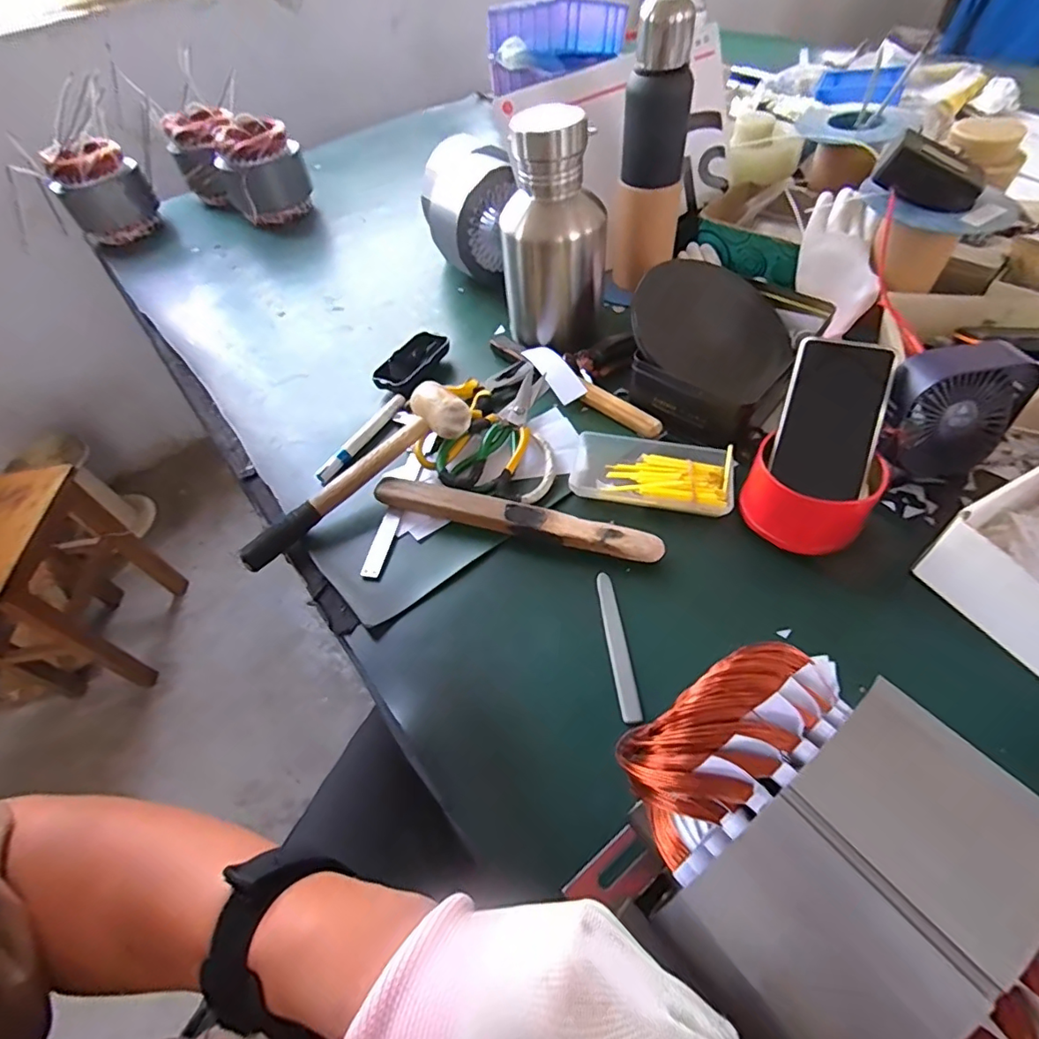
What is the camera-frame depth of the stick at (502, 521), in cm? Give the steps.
Edges: (375, 487), (666, 553)
Physical span parallel to the image plane: about 27.8 cm
Apparent span = sqrt((666 - 375)^2 + (553 - 487)^2) = 298 px
Focal length: about 530 px
Distance = focal length * physical span / apparent span = 530 * 27.8 / 298 = 49.4 cm
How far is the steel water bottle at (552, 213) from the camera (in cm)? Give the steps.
Edges: (558, 102), (558, 352)
Physical span parallel to the image plane: about 28.9 cm
Apparent span = 352 - 102 = 250 px
Distance = focal length * physical span / apparent span = 530 * 28.9 / 250 = 61.3 cm
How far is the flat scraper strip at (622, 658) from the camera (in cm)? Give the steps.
Edges: (602, 572), (634, 725)
Physical span parallel to the image plane: about 12.7 cm
Apparent span = sqrt((634 - 602)^2 + (725 - 572)^2) = 156 px
Distance = focal length * physical span / apparent span = 530 * 12.7 / 156 = 43.1 cm
